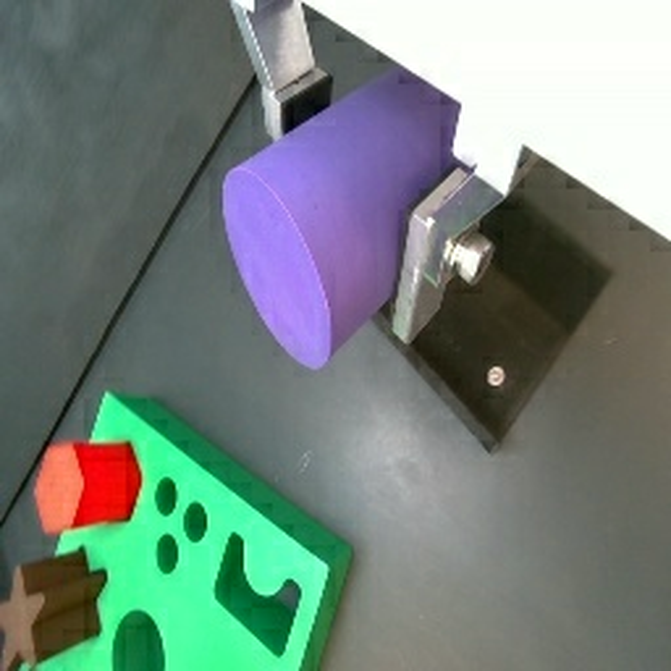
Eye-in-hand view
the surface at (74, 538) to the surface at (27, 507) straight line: 0.150 metres
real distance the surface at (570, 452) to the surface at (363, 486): 0.142 metres
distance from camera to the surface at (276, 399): 0.348 metres
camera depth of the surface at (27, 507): 0.447 metres
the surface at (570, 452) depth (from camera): 0.263 metres
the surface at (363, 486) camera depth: 0.311 metres
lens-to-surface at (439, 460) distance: 0.293 metres
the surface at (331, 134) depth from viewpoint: 0.128 metres
